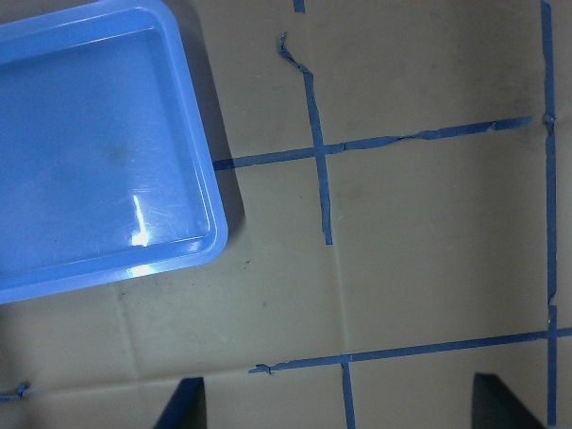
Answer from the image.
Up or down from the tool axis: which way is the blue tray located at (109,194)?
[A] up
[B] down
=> [A] up
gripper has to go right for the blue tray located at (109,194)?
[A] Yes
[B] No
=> [B] No
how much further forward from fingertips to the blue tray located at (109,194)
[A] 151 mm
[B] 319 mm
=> [B] 319 mm
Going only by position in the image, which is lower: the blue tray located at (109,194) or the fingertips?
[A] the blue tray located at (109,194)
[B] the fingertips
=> [B] the fingertips
